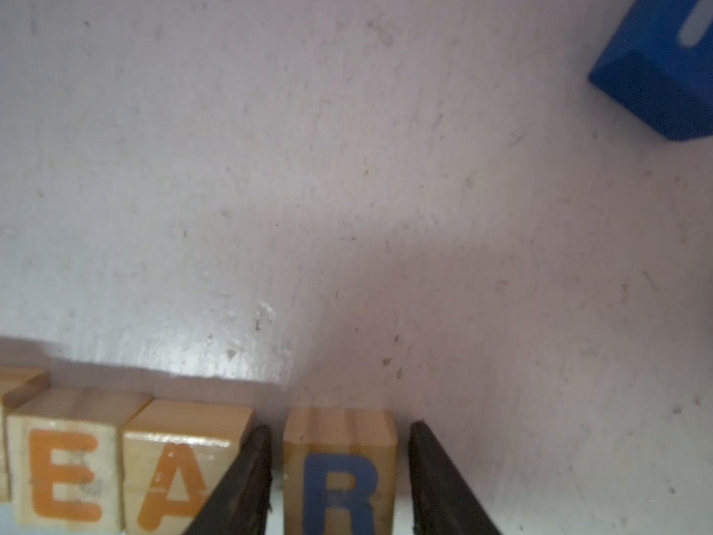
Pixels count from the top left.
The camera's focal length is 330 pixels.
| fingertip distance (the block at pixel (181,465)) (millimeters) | 44 |
